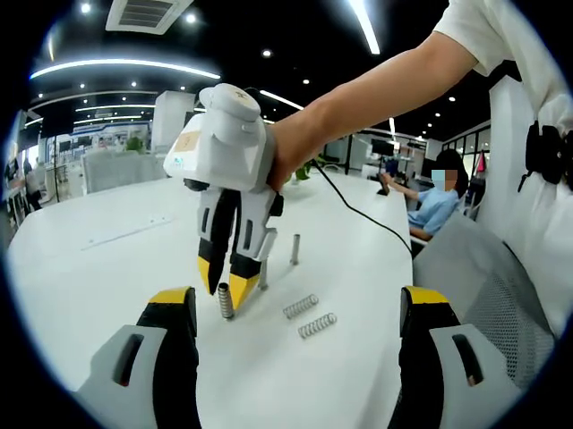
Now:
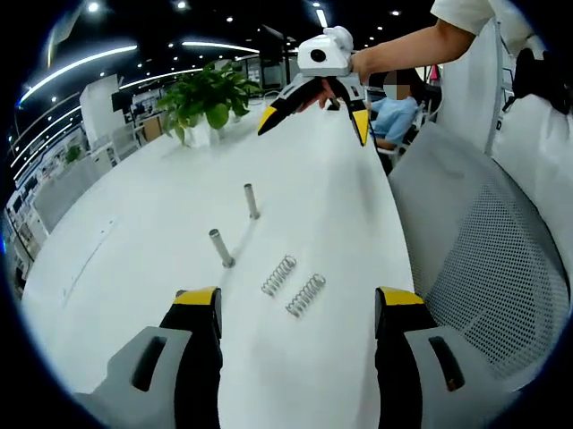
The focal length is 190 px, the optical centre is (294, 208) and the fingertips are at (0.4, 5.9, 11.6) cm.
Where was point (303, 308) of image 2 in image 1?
[311, 334]
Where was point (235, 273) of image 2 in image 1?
[266, 295]
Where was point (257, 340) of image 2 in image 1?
[267, 350]
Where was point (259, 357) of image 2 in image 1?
[262, 360]
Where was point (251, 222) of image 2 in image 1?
[289, 265]
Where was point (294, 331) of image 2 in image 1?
[300, 349]
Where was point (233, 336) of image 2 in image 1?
[245, 343]
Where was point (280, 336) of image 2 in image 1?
[288, 350]
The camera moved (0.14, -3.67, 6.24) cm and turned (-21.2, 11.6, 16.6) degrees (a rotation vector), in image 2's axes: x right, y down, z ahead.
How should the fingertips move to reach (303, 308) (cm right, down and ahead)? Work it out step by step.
In image 1: (311, 334)
Lens distortion: too large to triangulate
Depth by eye ≈ 18.1 cm
Right of the camera ≈ 1.0 cm
Down from the camera ≈ 10.6 cm
Offset = (right, down, depth) − fingertips = (1.0, 10.6, 18.1) − (0.4, 5.9, 11.6) = (0.6, 4.7, 6.5) cm
Would closing now pinch that exact spot? no
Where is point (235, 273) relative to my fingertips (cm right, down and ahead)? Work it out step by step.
In image 1: (266, 295)
Lens distortion: too large to triangulate
Depth by eye ≈ 21.8 cm
Right of the camera ≈ -7.2 cm
Down from the camera ≈ 8.0 cm
Offset = (right, down, depth) − fingertips = (-7.2, 8.0, 21.8) − (0.4, 5.9, 11.6) = (-7.6, 2.1, 10.2) cm
Would closing now pinch that exact spot? no
